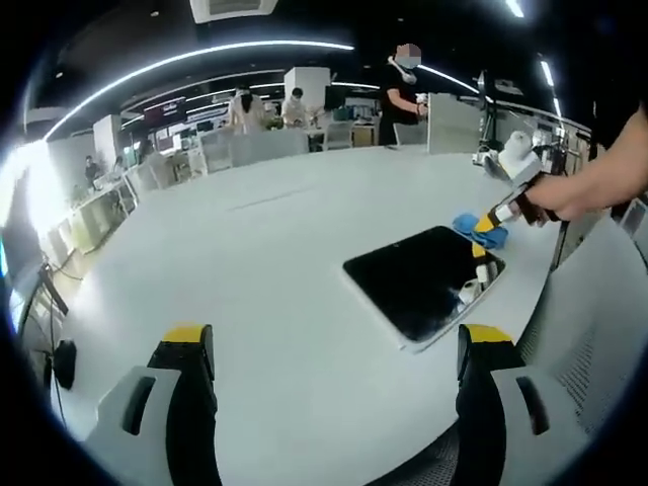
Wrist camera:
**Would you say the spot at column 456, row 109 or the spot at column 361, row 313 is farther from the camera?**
The spot at column 456, row 109.

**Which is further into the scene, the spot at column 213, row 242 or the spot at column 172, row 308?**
The spot at column 213, row 242.

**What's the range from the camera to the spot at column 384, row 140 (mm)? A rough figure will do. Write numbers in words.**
One thousand five hundred forty-five millimetres.

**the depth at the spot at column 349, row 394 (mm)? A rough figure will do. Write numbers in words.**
One hundred sixty-four millimetres.

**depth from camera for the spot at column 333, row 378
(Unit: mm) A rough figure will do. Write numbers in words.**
One hundred eighty-one millimetres.

